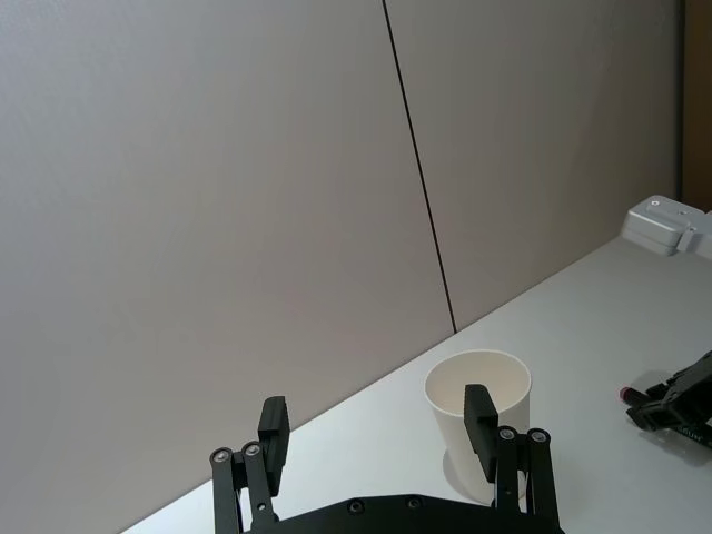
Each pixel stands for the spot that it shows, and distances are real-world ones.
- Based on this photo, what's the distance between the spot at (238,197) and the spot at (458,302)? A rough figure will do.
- The distance of the spot at (238,197) from the spot at (458,302) is about 0.35 m.
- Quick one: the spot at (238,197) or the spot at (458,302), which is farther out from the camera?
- Between the spot at (238,197) and the spot at (458,302), the one that lies farther from the camera is the spot at (458,302).
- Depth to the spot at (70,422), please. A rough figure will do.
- The camera sees the spot at (70,422) at a depth of 0.42 m.
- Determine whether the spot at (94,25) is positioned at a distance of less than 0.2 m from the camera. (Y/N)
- N.
